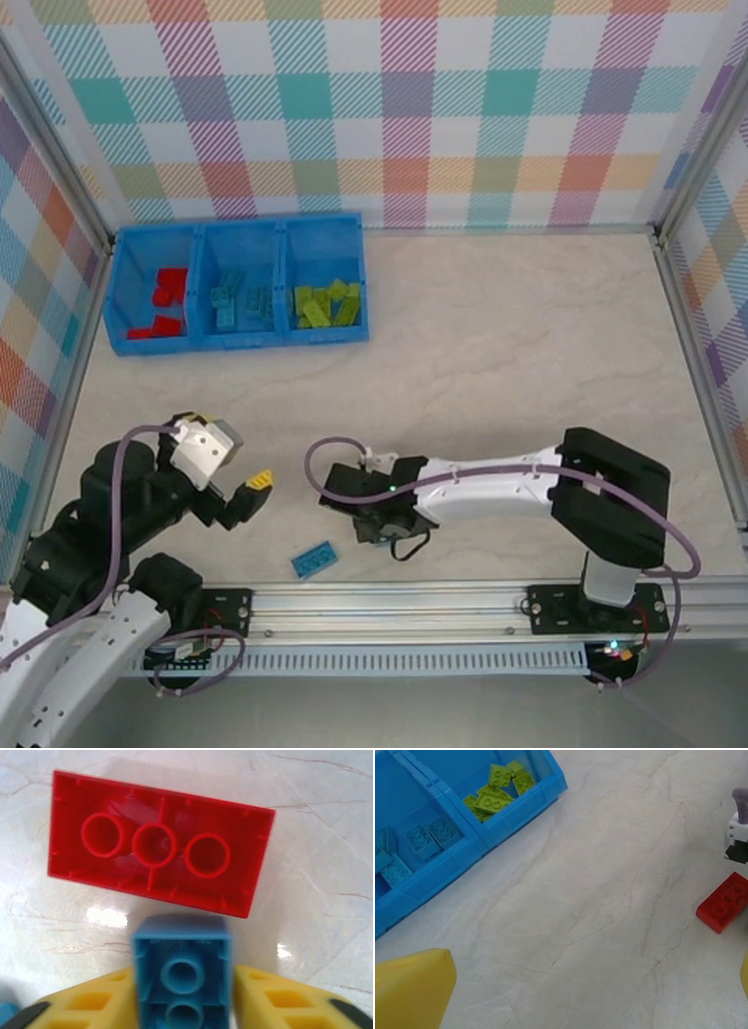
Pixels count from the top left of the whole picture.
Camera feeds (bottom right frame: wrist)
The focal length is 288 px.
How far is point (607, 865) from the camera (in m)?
0.380
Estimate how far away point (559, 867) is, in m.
0.392
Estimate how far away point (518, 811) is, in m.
0.406
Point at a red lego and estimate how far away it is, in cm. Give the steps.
Position in the image: (728, 902)
Endpoints: (705, 923), (747, 880)
Size in pixels = √((747 − 705)² + (923 − 880)²) = 60 px
Real size ≈ 6.7 cm
Distance = focal length × real size / size in pixels = 288 × 6.7 / 60 = 32.2 cm
